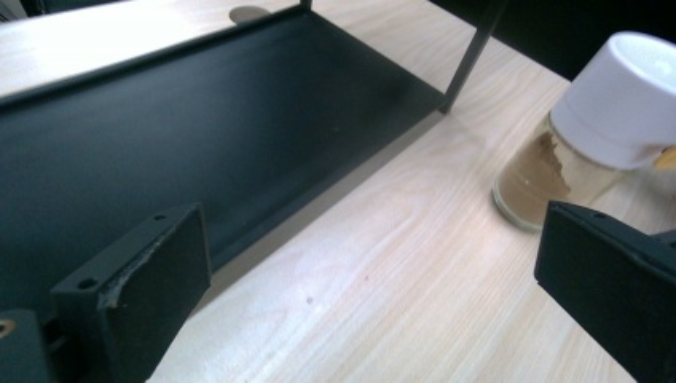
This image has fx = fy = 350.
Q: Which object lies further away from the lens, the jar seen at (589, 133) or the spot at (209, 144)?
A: the spot at (209, 144)
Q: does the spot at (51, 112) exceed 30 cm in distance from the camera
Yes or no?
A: no
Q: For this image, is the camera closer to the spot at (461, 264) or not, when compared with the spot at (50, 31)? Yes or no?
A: yes
